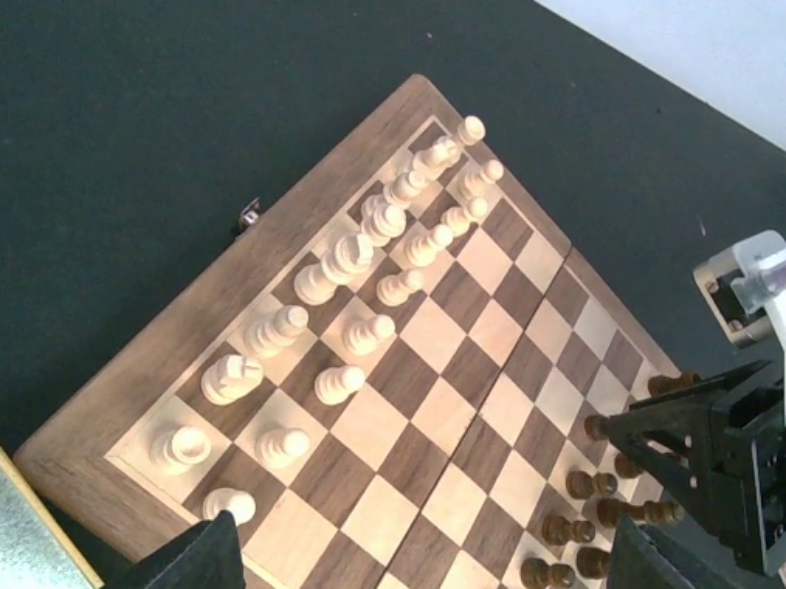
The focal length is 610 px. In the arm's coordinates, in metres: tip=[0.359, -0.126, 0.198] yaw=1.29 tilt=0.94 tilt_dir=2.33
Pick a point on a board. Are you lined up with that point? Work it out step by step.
Board: at (419, 495)
Where the gripper would land, going straight down: (179, 551)
Offset right in the image ≈ 0.106 m
Offset up in the image ≈ 0.026 m
Image right, in the arm's axes = (cos(yaw), sin(yaw)) = (cos(1.29), sin(1.29)) = (0.277, 0.961)
Image up, in the arm's axes = (-sin(yaw), cos(yaw)) = (-0.961, 0.277)
Move = offset right * image right + offset up * image up = 0.106 * (0.277, 0.961) + 0.026 * (-0.961, 0.277) = (0.004, 0.109) m
Goal = tip + move = (0.359, -0.126) + (0.004, 0.109) = (0.363, -0.017) m
Length of the move = sqrt(0.004^2 + 0.109^2) = 0.109 m
Lined up (within 0.02 m)? 0.109 >= 0.02, so no
